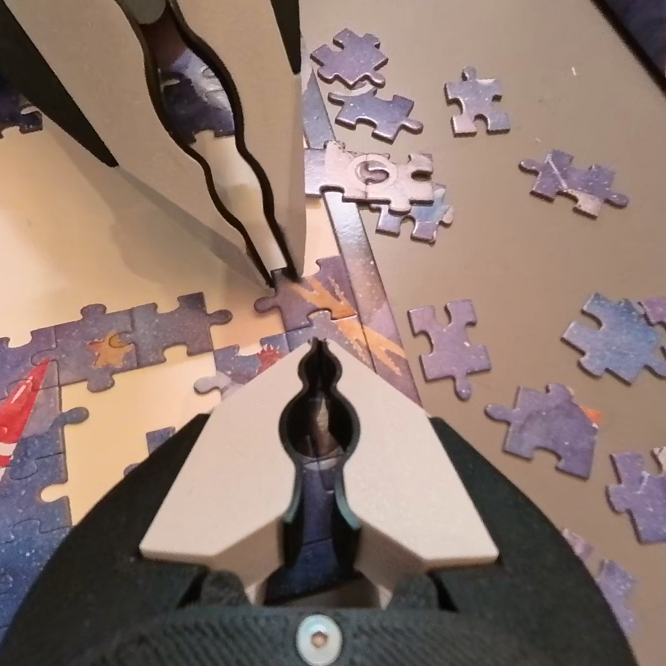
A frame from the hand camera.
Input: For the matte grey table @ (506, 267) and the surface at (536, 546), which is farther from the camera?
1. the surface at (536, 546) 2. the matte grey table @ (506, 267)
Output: 2
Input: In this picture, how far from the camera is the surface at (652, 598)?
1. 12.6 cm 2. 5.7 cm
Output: 1
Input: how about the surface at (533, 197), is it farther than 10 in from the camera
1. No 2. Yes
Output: 1
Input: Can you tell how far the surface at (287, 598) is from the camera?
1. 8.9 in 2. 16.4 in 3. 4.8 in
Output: 3
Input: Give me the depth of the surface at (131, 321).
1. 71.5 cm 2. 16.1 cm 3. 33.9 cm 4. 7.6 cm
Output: 2
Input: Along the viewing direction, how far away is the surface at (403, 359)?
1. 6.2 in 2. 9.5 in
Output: 1
